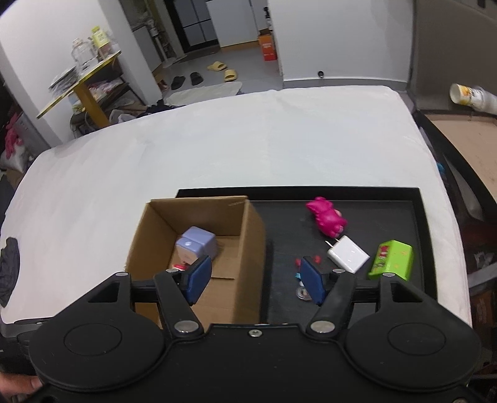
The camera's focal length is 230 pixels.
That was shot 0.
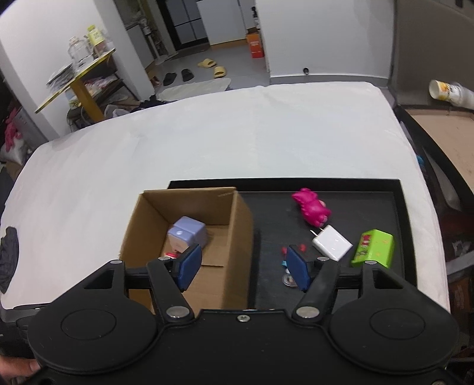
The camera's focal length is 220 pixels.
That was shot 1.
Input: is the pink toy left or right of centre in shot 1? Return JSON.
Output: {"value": "right"}
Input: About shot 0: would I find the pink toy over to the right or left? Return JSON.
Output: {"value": "right"}
